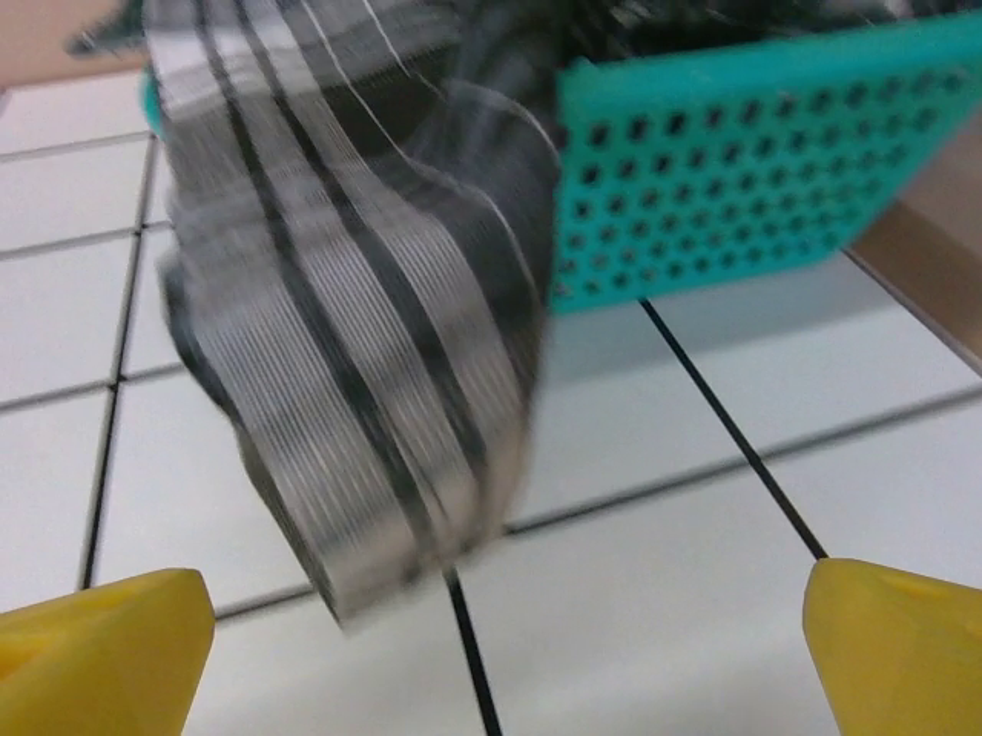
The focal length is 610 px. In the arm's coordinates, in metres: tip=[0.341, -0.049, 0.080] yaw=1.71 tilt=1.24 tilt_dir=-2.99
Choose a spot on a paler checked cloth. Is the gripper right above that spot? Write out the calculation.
Paler checked cloth: at (362, 154)
Going straight down, the gripper lands at: (503, 598)
Offset right in the image ≈ -0.019 m
Offset up in the image ≈ 0.044 m
Image right, in the arm's axes = (cos(yaw), sin(yaw)) = (cos(1.71), sin(1.71)) = (-0.139, 0.990)
Image up, in the arm's axes = (-sin(yaw), cos(yaw)) = (-0.990, -0.139)
Move = offset right × image right + offset up × image up = -0.019 × (-0.139, 0.990) + 0.044 × (-0.990, -0.139) = (-0.041, -0.025) m
New position = tip + move = (0.341, -0.049) + (-0.041, -0.025) = (0.300, -0.074) m
Length of the move = √((-0.041)² + (-0.025)²) = 0.048 m
Lined up (within 0.02 m)? 0.048 ≥ 0.02, so no
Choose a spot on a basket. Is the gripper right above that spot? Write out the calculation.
Basket: at (721, 164)
Going straight down, the gripper lands at: (503, 598)
Offset right in the image ≈ 0.064 m
Offset up in the image ≈ 0.122 m
Image right, in the arm's axes = (cos(yaw), sin(yaw)) = (cos(1.71), sin(1.71)) = (-0.139, 0.990)
Image up, in the arm's axes = (-sin(yaw), cos(yaw)) = (-0.990, -0.139)
Move = offset right × image right + offset up × image up = 0.064 × (-0.139, 0.990) + 0.122 × (-0.990, -0.139) = (-0.130, 0.046) m
New position = tip + move = (0.341, -0.049) + (-0.130, 0.046) = (0.211, -0.003) m
Length of the move = √((-0.130)² + 0.046²) = 0.138 m
Lined up (within 0.02 m)? 0.138 ≥ 0.02, so no
